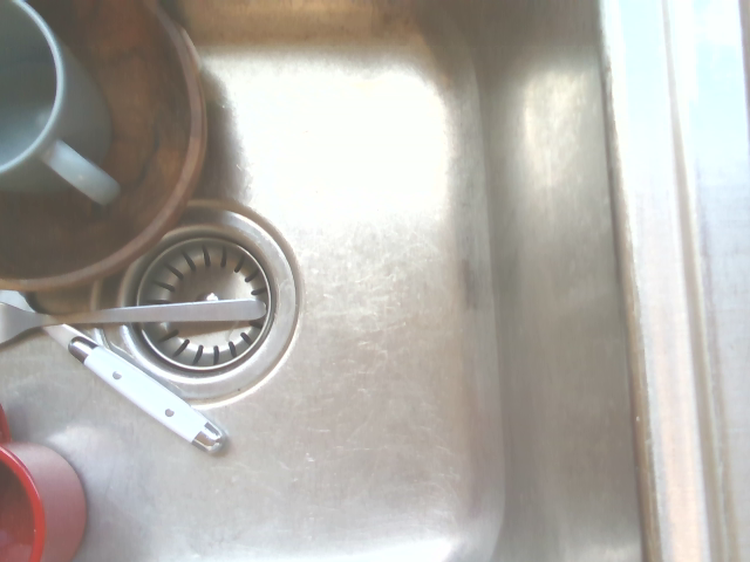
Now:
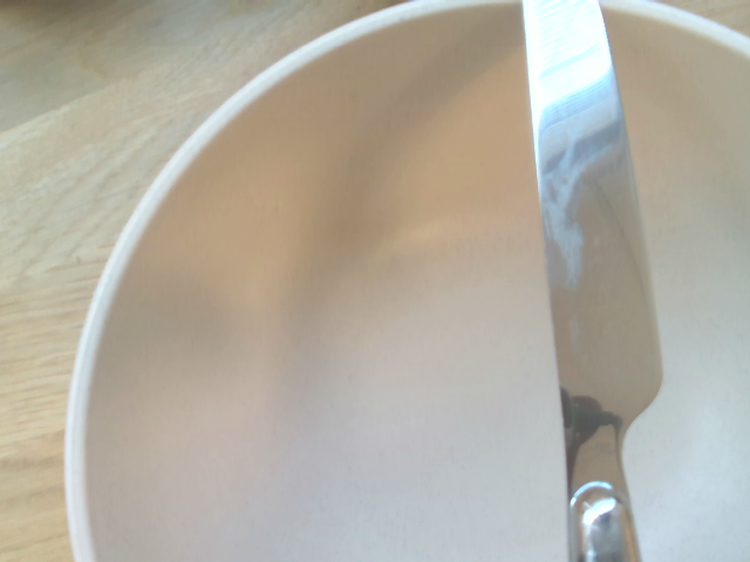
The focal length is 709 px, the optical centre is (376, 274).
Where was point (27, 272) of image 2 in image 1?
out of view
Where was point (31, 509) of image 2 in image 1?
out of view
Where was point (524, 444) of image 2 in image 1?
out of view
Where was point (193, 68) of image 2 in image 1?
out of view
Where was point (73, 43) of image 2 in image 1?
out of view
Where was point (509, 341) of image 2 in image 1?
out of view
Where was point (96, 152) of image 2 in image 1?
out of view
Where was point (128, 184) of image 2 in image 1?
out of view
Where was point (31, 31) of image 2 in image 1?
out of view
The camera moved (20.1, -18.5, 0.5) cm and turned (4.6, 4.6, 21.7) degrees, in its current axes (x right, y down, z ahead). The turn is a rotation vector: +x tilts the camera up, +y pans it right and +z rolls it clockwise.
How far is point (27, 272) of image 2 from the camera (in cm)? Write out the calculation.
In image 1: out of view, so can't triangulate
Depth ≈ 22.8 cm
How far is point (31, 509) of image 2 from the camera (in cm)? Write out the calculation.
In image 1: out of view, so can't triangulate
Depth ≈ 21.9 cm
